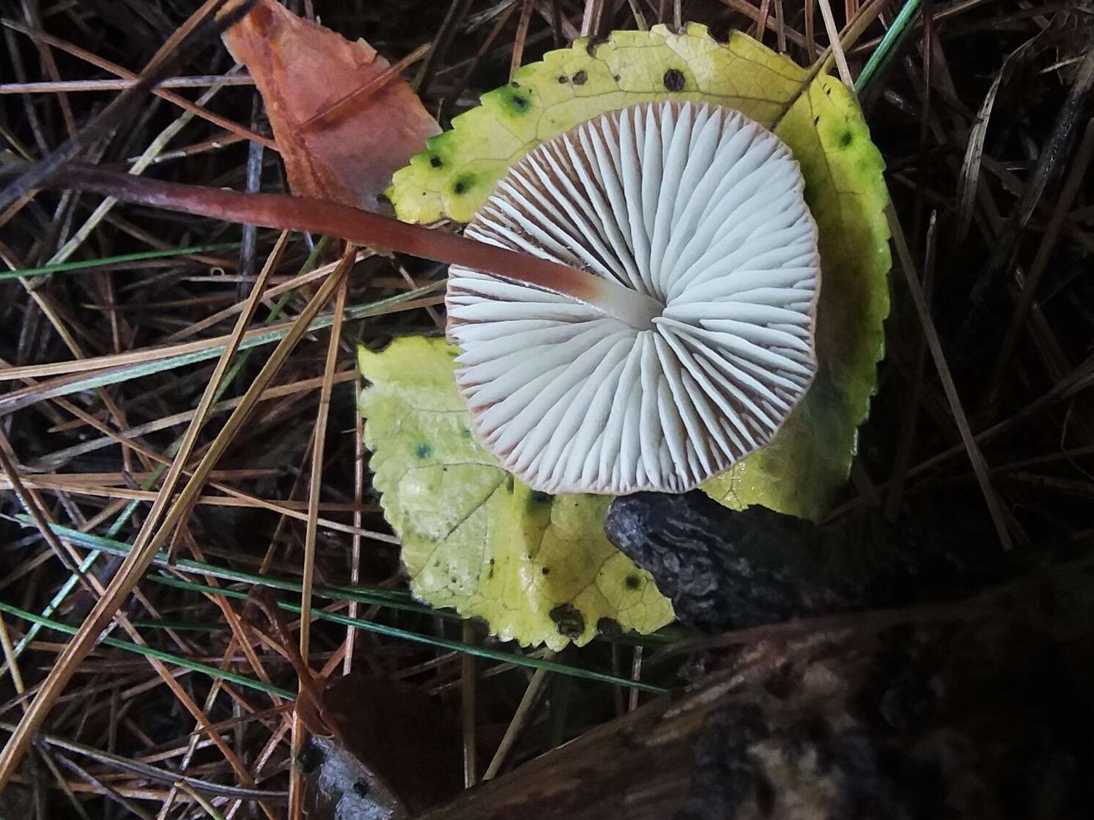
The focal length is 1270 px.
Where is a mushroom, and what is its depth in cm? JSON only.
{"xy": [602, 294], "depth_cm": 10.9}
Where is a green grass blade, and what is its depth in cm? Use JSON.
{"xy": [337, 617], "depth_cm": 13.3}
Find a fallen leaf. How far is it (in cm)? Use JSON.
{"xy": [827, 190], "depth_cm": 11.5}
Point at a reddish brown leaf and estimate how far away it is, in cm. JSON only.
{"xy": [330, 104], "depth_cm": 13.2}
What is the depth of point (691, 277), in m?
0.115
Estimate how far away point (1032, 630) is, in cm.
9.3
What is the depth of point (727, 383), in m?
0.113
